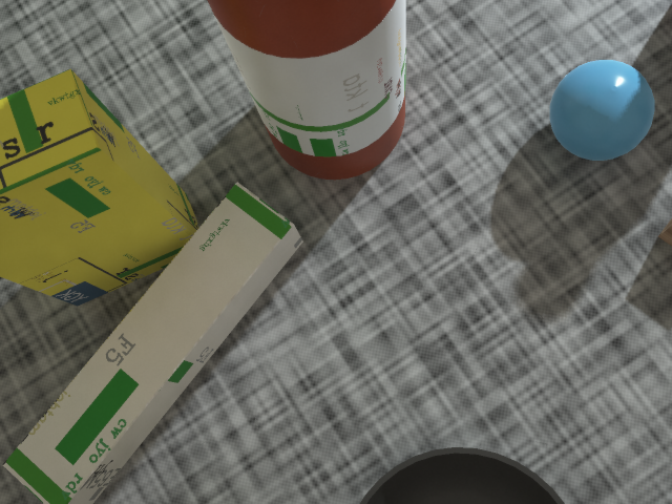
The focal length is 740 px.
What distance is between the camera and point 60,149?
296 mm

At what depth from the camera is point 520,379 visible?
423 mm

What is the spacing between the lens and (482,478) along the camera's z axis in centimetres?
39.8

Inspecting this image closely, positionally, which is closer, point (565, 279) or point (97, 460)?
point (97, 460)

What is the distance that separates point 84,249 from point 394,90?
179 mm

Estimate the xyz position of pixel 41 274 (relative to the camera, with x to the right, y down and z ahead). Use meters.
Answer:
(-0.153, 0.012, 0.387)

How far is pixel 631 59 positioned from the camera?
46.2cm

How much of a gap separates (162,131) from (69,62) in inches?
3.32

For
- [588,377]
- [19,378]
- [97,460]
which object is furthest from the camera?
[19,378]

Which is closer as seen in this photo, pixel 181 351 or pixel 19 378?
pixel 181 351

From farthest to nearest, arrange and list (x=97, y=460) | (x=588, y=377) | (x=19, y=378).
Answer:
1. (x=19, y=378)
2. (x=588, y=377)
3. (x=97, y=460)

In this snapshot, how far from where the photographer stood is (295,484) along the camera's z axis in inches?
16.54

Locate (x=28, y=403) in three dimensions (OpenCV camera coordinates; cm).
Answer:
(-18.4, 9.1, 44.5)

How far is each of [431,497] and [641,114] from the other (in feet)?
0.776

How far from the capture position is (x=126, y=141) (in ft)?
1.158

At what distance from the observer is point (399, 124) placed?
0.443 m

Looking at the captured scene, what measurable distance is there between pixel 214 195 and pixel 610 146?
23.5 cm

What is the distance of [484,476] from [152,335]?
0.637 ft

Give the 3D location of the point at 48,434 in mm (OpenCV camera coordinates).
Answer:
(-154, 98, 398)

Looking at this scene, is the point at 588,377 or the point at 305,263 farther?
the point at 305,263

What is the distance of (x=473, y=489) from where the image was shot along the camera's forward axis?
40.3cm

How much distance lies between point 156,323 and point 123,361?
0.027m

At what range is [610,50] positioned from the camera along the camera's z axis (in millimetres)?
464
